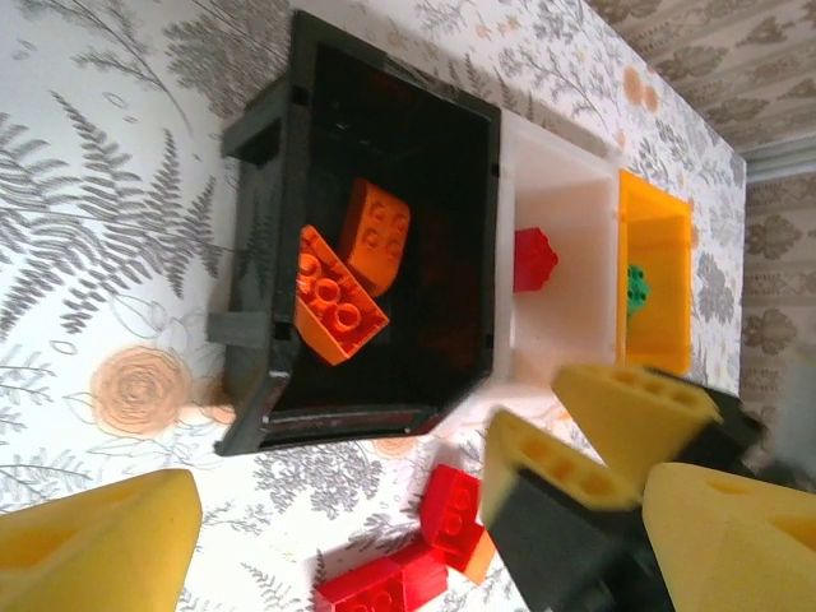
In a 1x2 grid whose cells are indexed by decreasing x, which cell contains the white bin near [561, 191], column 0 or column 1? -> column 0
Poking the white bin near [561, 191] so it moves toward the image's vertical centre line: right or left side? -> right
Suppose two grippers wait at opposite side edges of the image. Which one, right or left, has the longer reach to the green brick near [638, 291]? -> left
